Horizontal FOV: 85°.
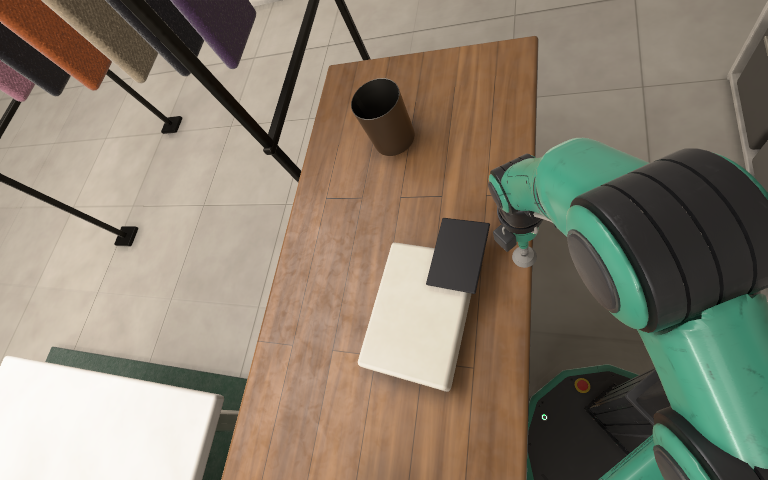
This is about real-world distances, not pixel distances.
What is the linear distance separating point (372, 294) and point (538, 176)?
0.795 metres

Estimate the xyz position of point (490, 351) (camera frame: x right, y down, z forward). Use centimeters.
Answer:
(24.3, 25.5, 95.1)

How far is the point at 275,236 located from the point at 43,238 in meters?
2.013

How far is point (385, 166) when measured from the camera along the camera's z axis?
125.2 centimetres

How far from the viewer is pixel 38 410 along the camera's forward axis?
145.6cm

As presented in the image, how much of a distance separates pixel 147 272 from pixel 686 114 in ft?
9.972

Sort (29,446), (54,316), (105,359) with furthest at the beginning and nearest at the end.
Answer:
1. (54,316)
2. (105,359)
3. (29,446)

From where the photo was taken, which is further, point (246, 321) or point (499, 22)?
point (499, 22)

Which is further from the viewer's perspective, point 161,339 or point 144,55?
point 161,339

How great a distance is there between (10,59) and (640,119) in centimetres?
276.8

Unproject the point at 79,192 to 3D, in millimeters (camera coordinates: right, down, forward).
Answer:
(-2306, -360, 3155)

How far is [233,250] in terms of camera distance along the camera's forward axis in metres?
2.444

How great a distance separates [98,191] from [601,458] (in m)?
3.474

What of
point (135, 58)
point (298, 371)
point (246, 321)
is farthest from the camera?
point (246, 321)

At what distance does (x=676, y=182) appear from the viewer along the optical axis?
0.744 feet

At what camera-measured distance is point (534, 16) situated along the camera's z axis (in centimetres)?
241.1

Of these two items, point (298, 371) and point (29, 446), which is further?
point (29, 446)

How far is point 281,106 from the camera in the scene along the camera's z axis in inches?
58.15

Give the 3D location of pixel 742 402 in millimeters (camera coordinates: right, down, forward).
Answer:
(198, 90, 230)

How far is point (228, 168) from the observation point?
2733 mm

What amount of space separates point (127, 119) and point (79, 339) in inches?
69.51

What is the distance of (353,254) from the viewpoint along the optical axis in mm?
1167

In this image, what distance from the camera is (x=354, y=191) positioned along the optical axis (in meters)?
1.252
